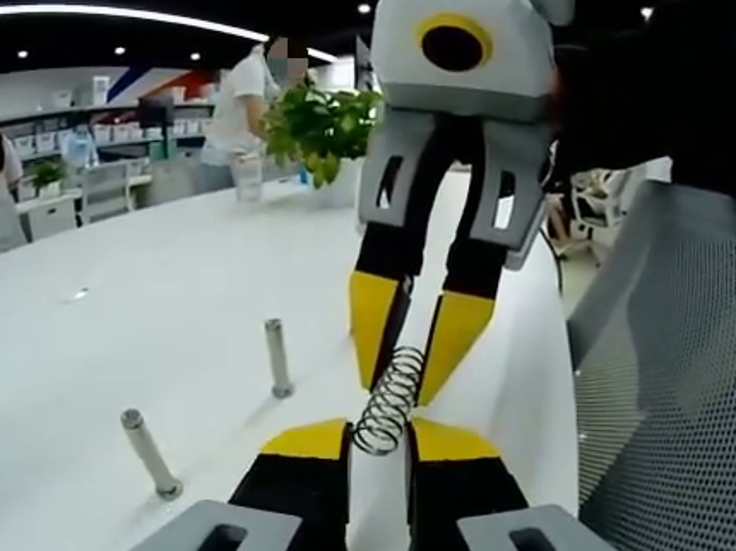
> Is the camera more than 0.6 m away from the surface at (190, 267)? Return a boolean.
false
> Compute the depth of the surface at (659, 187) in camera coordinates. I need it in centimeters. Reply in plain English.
Measured from the camera, the surface at (659, 187) is 23.8 cm away.
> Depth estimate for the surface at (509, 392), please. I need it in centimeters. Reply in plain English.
Along the camera's viewing axis, the surface at (509, 392) is 24.1 cm out.
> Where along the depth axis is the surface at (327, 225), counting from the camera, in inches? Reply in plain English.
Along the camera's viewing axis, the surface at (327, 225) is 29.4 in out.
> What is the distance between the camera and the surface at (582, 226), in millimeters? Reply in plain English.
From the viewpoint of this photo, the surface at (582, 226) is 2961 mm away.
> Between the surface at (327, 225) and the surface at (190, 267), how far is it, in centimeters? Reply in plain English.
The surface at (190, 267) and the surface at (327, 225) are 31.9 cm apart.
